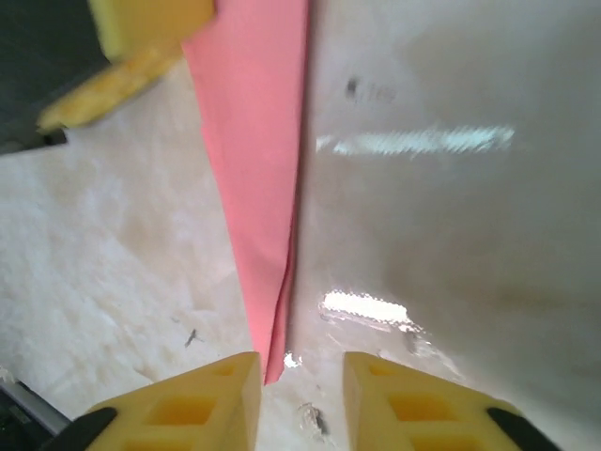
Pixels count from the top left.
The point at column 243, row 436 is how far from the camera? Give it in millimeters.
71
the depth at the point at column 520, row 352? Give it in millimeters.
88
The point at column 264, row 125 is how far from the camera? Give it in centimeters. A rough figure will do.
12
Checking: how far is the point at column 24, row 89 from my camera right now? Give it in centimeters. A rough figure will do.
8
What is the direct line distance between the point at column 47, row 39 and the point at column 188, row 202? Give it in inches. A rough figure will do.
3
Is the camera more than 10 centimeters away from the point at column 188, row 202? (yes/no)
yes
